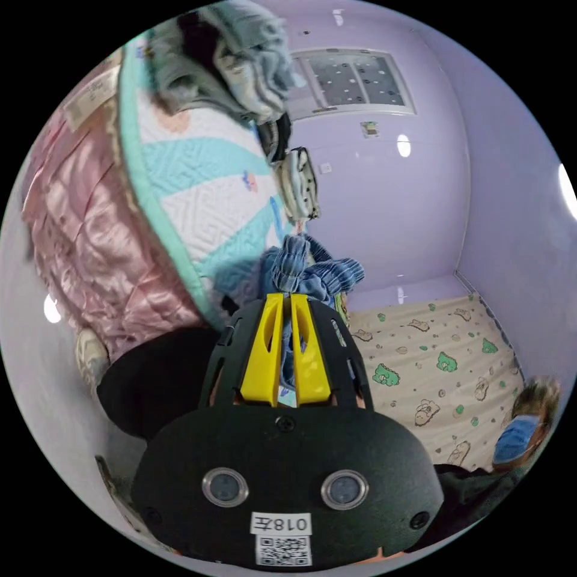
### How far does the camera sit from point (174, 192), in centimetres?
16.0 centimetres.

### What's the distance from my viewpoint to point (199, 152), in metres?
0.176 metres.

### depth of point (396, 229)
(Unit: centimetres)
208.3 centimetres.

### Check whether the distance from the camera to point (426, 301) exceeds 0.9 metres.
Yes.

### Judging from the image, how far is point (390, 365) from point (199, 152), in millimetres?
2190 millimetres.

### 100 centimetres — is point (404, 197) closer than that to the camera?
No.

